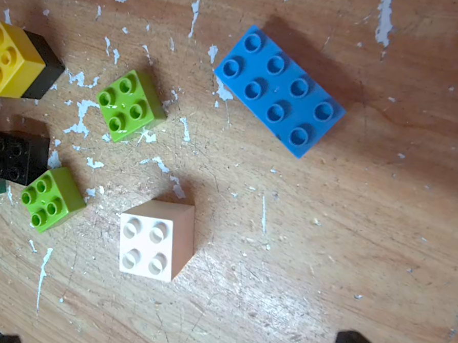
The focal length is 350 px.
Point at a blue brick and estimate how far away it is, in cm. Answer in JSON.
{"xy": [262, 76], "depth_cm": 18.1}
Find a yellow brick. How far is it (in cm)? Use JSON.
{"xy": [8, 59], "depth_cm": 21.7}
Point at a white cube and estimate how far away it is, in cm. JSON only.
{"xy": [155, 223], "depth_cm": 19.0}
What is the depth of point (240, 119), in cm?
20.7
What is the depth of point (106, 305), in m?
0.25
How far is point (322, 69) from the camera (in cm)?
18.9
